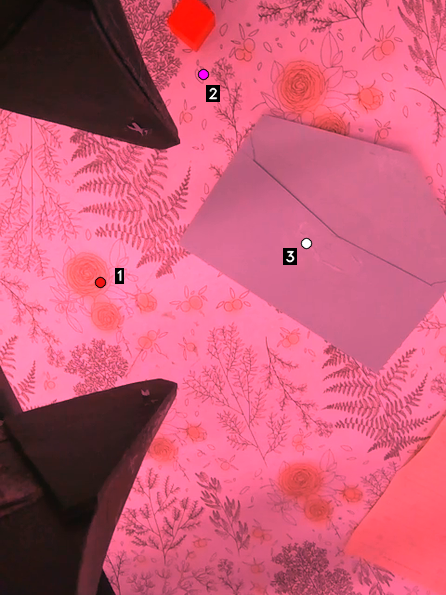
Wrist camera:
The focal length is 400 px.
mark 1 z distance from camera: 35.3 cm
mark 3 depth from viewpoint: 34.1 cm
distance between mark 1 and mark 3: 18.3 cm
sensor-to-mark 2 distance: 30.1 cm
